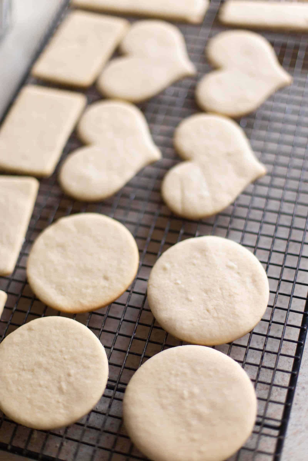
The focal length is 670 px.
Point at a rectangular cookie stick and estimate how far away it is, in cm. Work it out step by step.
Pixel: (80, 48)
Opposite edges: (38, 78), (120, 18)
Apparent span = √((120 - 38)² + (78 - 18)²) = 102 px
Real span ≈ 8.2 cm
Distance from the camera = focal length · real span / apparent span = 670 · 8.2 / 102 = 53.9 cm
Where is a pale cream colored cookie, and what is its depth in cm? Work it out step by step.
Pixel: (207, 291)
Opposite edges: (147, 289), (269, 293)
Apparent span = √((269 - 147)² + (293 - 289)²) = 122 px
Real span ≈ 7.3 cm
Distance from the camera = focal length · real span / apparent span = 670 · 7.3 / 122 = 40.1 cm
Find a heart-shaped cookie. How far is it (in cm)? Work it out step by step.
Pixel: (208, 166)
Opposite edges: (184, 217), (232, 120)
Apparent span = √((232 - 184)² + (217 - 120)²) = 108 px
Real span ≈ 7.4 cm
Distance from the camera = focal length · real span / apparent span = 670 · 7.4 / 108 = 45.9 cm
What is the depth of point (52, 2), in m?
0.58
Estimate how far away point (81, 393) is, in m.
0.38
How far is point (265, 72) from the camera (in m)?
0.52
